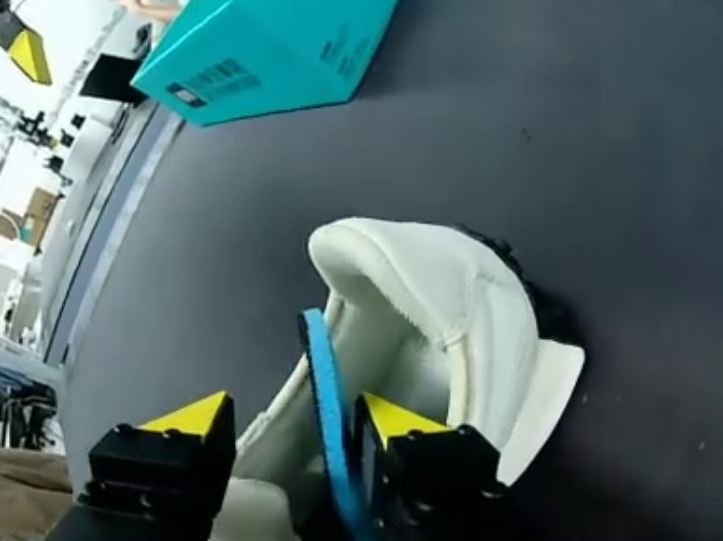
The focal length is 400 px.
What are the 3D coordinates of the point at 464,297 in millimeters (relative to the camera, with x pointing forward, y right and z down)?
(103, 28, 7)

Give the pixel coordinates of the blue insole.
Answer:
(327, 390)

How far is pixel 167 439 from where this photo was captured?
7.7 cm

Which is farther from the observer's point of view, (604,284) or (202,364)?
(202,364)

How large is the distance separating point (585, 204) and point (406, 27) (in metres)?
0.252

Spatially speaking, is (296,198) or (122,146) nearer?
(296,198)

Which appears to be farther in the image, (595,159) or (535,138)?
(535,138)

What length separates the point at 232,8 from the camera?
23.6 centimetres

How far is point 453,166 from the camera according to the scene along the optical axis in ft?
0.785

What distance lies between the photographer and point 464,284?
0.343 ft

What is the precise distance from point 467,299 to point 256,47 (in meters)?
0.291

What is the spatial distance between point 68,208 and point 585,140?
2244 millimetres

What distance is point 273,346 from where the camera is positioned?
283 mm

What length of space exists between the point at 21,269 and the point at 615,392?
4.771 metres

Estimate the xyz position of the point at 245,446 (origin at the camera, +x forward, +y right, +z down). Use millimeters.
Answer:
(129, -40, 65)

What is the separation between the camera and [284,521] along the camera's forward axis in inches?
4.36

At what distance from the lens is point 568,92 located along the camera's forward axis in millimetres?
199

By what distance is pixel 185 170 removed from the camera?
539 millimetres
